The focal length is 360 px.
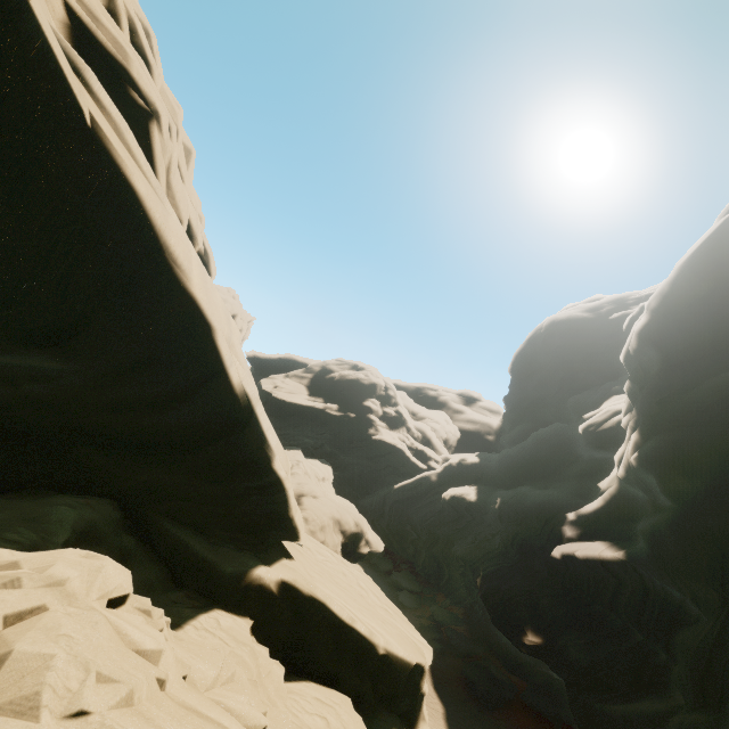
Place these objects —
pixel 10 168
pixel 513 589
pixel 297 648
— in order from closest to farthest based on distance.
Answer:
pixel 10 168 → pixel 297 648 → pixel 513 589

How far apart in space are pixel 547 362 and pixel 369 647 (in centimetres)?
7699

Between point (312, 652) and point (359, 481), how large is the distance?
183 feet

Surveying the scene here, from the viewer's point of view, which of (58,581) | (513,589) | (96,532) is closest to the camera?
(58,581)

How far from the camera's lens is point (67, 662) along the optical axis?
253 cm

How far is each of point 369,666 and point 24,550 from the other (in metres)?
8.26

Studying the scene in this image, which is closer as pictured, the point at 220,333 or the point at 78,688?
the point at 78,688

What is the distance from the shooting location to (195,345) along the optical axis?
654cm

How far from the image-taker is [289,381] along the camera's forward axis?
55188mm

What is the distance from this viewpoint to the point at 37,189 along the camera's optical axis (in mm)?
4949

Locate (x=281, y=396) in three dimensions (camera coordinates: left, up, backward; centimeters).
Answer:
(1126, -443, -4972)

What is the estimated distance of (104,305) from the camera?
5824 millimetres

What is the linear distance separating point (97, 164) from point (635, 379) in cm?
3234

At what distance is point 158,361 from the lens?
6.43 m

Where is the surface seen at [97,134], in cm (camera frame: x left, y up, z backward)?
(390, 335, -532)

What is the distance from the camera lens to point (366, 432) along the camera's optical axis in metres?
56.5

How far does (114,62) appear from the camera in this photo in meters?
7.90

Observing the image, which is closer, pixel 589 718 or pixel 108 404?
pixel 108 404

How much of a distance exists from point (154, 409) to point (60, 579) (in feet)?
12.6

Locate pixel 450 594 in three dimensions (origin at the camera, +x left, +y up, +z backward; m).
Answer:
(-9.39, -25.07, -39.81)

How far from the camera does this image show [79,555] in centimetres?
397

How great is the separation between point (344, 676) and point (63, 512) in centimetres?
723
